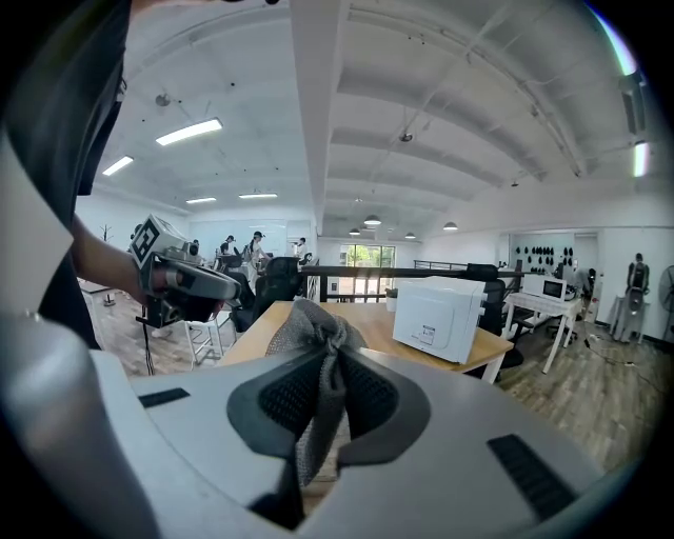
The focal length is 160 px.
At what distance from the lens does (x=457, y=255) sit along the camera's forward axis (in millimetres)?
5485

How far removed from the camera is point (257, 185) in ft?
16.34

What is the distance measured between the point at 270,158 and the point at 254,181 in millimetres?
1419

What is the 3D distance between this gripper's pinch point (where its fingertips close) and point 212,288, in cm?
17.6

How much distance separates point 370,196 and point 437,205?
9.749 ft

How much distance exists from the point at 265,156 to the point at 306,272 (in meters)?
4.19

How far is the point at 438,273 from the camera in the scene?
1.37 m

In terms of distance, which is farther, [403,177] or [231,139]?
[403,177]

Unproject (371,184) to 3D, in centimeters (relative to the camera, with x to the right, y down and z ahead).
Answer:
(111.6, -270.2, 478.2)

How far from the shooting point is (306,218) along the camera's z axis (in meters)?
5.68

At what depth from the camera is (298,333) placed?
10.2 centimetres

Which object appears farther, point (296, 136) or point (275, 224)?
point (275, 224)

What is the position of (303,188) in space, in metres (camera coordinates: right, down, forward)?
(-1.192, -2.847, 5.350)

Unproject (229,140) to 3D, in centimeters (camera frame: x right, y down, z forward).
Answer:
(-255.9, -302.5, 274.4)

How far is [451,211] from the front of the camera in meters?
5.63

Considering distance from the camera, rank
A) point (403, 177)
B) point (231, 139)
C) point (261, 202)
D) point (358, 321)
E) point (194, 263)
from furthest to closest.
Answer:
1. point (261, 202)
2. point (403, 177)
3. point (231, 139)
4. point (358, 321)
5. point (194, 263)

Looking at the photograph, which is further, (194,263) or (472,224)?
(472,224)

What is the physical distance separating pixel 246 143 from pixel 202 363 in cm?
446.0

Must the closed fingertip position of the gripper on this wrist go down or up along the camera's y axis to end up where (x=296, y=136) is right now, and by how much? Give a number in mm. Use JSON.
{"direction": "up", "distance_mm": 3037}

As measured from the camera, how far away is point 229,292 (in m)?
0.19

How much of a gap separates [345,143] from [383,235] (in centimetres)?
421.4

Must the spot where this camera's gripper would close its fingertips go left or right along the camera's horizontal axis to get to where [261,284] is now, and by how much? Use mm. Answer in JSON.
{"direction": "left", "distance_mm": 563}

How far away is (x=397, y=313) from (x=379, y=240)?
20.895 feet

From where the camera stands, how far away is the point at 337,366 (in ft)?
0.31

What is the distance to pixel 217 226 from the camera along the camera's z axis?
5079mm

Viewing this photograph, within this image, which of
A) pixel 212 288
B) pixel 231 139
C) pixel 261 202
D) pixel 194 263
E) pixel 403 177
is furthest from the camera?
pixel 261 202

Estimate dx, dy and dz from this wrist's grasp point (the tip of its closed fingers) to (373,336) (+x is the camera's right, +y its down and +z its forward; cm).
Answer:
(17.4, 26.2, 58.1)
